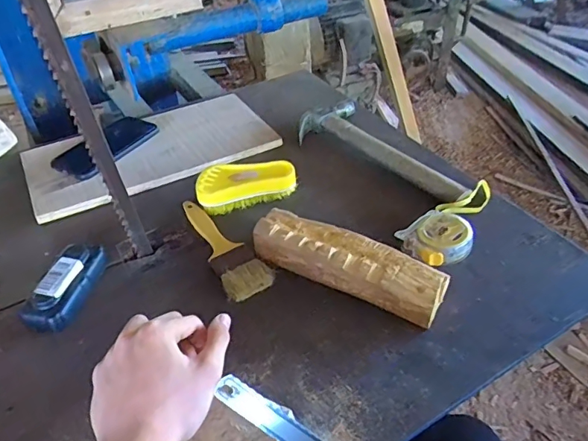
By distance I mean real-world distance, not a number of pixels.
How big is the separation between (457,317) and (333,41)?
4.217 feet

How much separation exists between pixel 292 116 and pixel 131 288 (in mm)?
361

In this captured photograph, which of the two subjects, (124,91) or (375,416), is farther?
(124,91)

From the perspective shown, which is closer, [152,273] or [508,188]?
[152,273]

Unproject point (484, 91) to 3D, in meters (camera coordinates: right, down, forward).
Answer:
(0.867, -0.584, 2.124)

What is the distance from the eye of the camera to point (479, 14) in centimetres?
232.5

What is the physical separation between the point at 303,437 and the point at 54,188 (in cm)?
47.6

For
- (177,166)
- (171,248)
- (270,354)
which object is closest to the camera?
(270,354)

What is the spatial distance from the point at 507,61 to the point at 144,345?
242.9 cm

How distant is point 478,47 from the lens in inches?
94.09

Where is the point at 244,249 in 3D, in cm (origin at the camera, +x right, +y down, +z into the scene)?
(-5.7, 3.3, 53.0)

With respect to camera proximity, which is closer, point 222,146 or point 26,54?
point 222,146

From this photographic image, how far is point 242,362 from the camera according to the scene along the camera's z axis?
1.411 feet

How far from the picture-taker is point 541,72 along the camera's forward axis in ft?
6.868

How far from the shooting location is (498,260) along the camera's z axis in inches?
20.00

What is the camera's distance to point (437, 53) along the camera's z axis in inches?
89.90

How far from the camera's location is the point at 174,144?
697 mm

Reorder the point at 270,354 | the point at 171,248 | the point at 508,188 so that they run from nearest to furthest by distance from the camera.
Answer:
the point at 270,354 → the point at 171,248 → the point at 508,188

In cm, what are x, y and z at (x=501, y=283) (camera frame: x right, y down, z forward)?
(21.8, 6.6, 48.9)

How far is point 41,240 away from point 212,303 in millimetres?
241

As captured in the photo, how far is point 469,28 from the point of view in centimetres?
240.7

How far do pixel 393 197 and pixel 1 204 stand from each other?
0.505m

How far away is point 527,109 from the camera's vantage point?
1943mm
